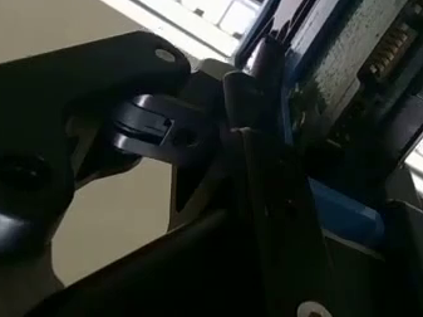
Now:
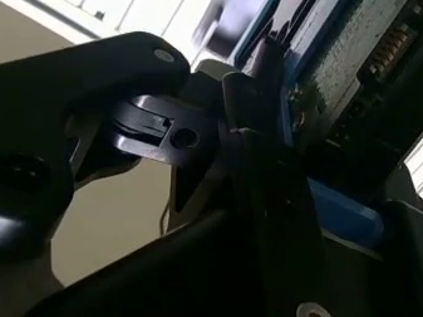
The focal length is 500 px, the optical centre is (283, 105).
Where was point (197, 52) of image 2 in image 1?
[230, 0]
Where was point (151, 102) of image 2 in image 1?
moved
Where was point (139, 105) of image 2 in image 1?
moved
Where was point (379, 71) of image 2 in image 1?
moved
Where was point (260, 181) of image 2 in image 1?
on the gripper
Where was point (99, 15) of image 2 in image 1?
out of view
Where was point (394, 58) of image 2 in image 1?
moved
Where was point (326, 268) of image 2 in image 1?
on the gripper
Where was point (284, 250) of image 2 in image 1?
on the gripper
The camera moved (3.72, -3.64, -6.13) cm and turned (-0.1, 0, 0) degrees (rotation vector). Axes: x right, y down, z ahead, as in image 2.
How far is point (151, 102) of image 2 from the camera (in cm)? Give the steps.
In image 1: it moved, so can't triangulate
Depth by eye ≈ 10.5 cm
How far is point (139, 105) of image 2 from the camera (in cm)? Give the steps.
In image 1: it moved, so can't triangulate
Depth by eye ≈ 10.5 cm
